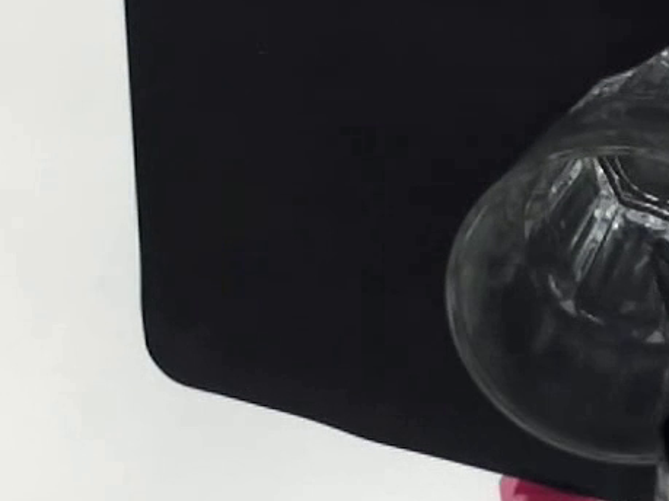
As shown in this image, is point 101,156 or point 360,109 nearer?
point 360,109

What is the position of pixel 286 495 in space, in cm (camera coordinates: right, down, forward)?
(-2.0, 10.6, 43.8)

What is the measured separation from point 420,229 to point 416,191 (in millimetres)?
14

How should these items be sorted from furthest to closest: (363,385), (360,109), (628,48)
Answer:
1. (363,385)
2. (360,109)
3. (628,48)

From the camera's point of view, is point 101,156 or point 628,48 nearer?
point 628,48

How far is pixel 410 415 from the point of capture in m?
0.392

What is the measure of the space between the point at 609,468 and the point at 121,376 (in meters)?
0.207

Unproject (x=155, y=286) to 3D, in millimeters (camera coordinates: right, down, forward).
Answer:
(-67, 15, 413)

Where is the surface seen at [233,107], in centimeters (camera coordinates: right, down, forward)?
(-3.2, -4.9, 36.6)

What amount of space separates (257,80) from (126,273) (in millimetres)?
105

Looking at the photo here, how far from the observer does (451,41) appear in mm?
324

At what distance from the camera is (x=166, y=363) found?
1.406 feet

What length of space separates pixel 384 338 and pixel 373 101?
3.59 inches

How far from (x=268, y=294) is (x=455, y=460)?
0.098 meters

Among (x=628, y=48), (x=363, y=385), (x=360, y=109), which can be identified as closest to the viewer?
(x=628, y=48)

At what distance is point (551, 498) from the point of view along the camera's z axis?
38.1 cm

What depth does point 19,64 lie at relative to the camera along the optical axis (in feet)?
1.293

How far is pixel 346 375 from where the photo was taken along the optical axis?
0.395 m

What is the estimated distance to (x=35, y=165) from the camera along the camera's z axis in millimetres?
411

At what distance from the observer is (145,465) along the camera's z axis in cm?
46.1

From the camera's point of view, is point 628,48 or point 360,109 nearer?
point 628,48

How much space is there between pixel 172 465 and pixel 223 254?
0.115 m

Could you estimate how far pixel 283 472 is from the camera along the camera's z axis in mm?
433
